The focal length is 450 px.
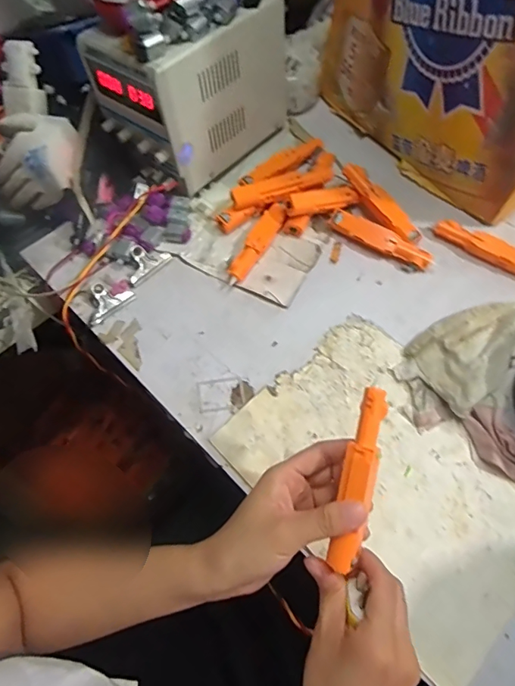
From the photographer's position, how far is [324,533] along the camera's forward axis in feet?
0.954

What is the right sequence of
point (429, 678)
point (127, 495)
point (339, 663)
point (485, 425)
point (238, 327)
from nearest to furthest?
1. point (339, 663)
2. point (429, 678)
3. point (485, 425)
4. point (238, 327)
5. point (127, 495)

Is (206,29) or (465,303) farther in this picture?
(465,303)

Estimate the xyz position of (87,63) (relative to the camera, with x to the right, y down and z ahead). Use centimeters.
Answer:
(-17.9, -29.4, 47.6)

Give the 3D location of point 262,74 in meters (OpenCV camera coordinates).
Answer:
(0.006, -0.303, 0.511)

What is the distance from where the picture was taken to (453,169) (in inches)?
20.23

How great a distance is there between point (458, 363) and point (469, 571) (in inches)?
7.11

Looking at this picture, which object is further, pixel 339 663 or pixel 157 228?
pixel 157 228

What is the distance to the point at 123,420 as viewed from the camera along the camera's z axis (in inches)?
36.71

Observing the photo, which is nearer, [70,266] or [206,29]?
[206,29]

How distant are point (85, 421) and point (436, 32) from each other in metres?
0.855

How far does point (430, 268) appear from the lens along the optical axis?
505mm

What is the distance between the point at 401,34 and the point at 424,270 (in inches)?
9.52

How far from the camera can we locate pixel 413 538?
38.7 cm

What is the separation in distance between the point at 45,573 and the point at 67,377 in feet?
2.058

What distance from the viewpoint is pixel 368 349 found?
46.7cm

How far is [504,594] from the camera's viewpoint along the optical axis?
36.9 cm

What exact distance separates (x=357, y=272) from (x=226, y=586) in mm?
342

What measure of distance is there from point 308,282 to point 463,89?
0.782 feet

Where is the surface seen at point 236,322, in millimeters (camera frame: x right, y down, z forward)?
(-22, -22, 479)

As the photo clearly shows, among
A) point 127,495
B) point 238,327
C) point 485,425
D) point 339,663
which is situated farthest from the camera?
point 127,495

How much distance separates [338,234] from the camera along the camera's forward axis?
0.525 m

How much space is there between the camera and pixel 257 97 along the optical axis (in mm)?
525
